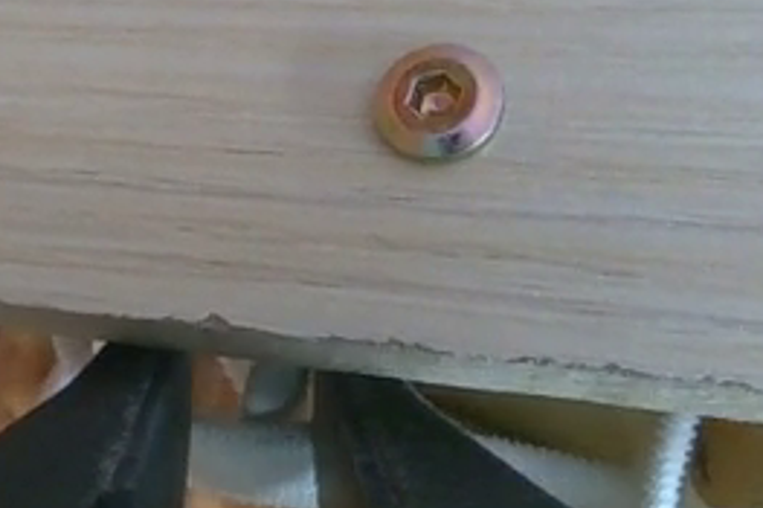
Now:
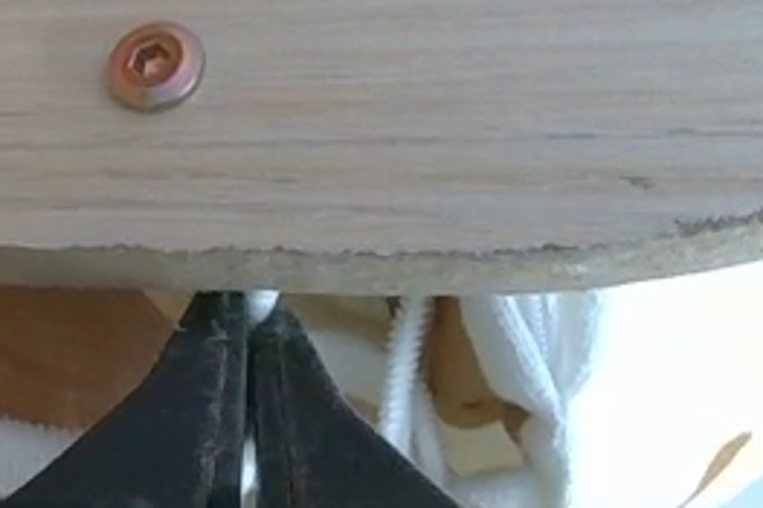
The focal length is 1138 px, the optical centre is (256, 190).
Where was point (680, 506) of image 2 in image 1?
out of view
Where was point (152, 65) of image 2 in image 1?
[433, 101]
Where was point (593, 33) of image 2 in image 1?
out of view
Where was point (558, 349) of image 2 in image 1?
out of view
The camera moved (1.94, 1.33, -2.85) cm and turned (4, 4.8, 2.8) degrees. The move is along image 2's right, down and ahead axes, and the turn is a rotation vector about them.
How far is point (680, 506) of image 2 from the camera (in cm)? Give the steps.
In image 1: out of view, so can't triangulate
Depth ≈ 17.2 cm
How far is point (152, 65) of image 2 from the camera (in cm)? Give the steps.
In image 1: (433, 101)
Lens distortion: small
Corrected for the turn = (433, 101) rotated by (-4, -4.8, -2.8) degrees = (333, 175)
Disparity in x = 333 - 152 = 181 px
Pixels from centre = 333 - 256 = 77 px
Depth = (focal length · move right - pixels from centre · move ahead) / disparity = (1138 · 1.94 - 77 · (-2.85)) / 181 = (2207.72 - (-219.45)) / 181 = 2427.17 / 181 = 13.4 cm
